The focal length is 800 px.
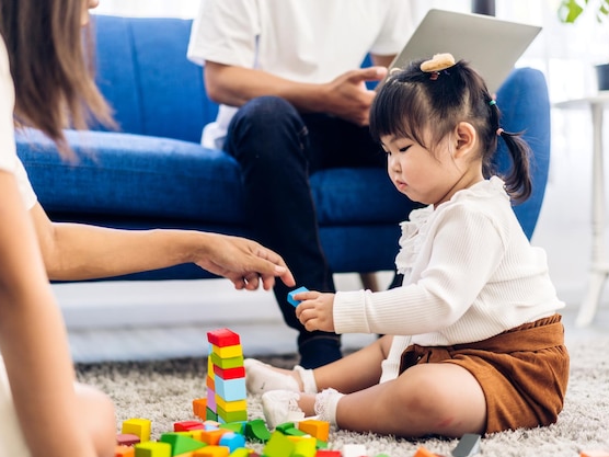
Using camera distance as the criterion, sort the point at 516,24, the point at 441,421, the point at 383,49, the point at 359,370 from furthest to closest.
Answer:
the point at 383,49, the point at 516,24, the point at 359,370, the point at 441,421

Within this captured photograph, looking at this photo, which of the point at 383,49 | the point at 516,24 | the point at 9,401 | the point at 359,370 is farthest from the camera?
the point at 383,49

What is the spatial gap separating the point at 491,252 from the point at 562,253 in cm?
187

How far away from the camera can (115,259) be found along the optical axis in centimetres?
102

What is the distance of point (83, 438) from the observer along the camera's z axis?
0.58 metres

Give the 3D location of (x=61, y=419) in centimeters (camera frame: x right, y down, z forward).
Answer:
(-17, 13, 56)

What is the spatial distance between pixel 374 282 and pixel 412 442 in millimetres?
1259

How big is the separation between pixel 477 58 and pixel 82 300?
4.96 feet

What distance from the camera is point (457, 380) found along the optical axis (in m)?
1.01

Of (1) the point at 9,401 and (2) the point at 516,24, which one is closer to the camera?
(1) the point at 9,401

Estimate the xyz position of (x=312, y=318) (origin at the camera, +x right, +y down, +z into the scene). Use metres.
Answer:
(0.01, 0.12, 1.06)

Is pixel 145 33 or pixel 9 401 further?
pixel 145 33

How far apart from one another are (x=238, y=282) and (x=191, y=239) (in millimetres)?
91

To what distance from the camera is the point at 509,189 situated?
1327mm

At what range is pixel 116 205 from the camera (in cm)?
157

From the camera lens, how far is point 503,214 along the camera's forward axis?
1.10 metres

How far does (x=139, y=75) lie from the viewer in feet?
7.14

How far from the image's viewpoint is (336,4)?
1.95 meters

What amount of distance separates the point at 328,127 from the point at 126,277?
548 mm

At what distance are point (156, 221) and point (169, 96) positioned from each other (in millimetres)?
658

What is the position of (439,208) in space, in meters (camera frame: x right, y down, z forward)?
(0.19, -0.03, 1.12)

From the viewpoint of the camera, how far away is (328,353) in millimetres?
1479
